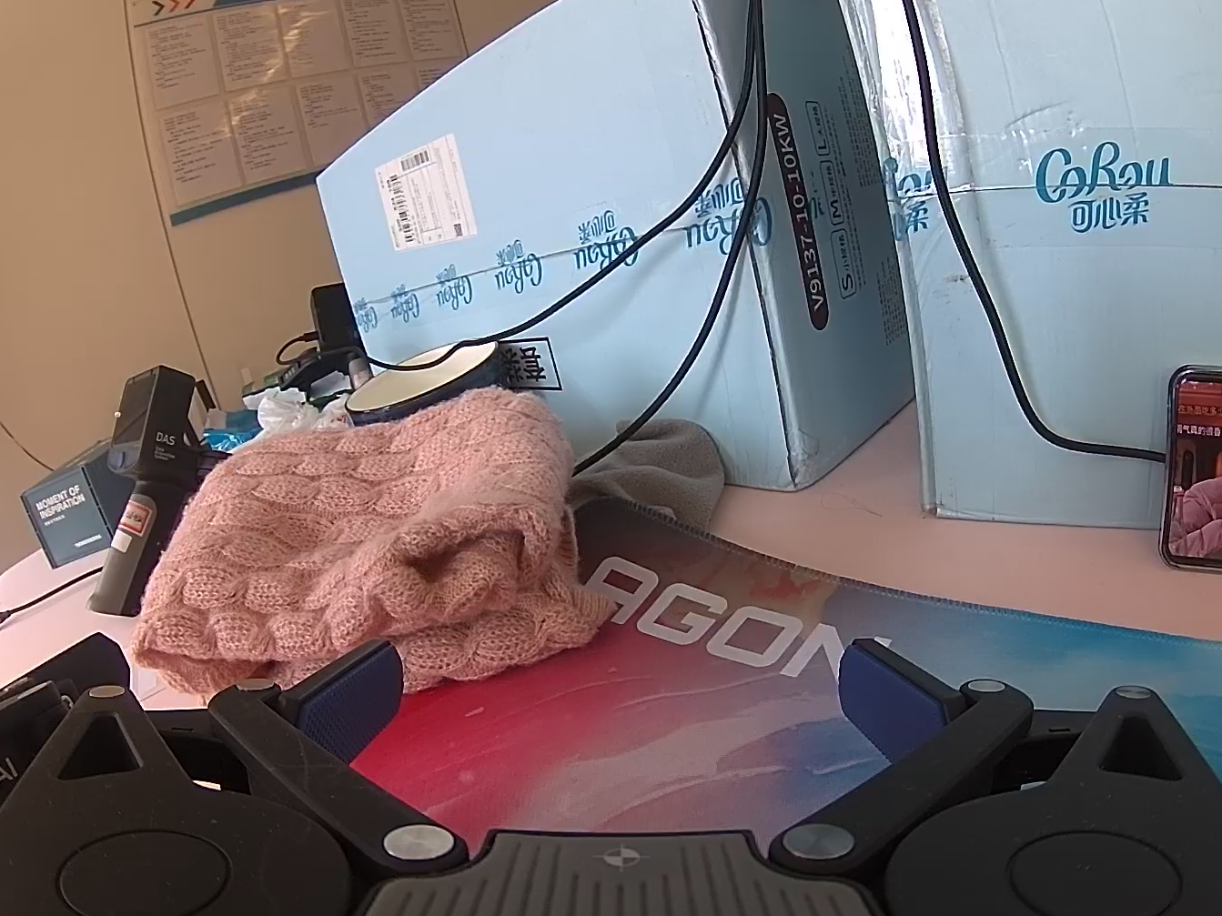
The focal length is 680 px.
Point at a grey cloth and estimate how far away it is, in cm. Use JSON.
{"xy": [667, 466], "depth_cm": 34.4}
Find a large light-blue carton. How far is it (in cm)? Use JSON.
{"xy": [571, 134], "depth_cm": 33.4}
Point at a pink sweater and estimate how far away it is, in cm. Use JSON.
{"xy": [424, 531], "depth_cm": 21.9}
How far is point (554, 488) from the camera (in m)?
0.25
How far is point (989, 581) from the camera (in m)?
0.23
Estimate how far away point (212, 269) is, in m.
1.64
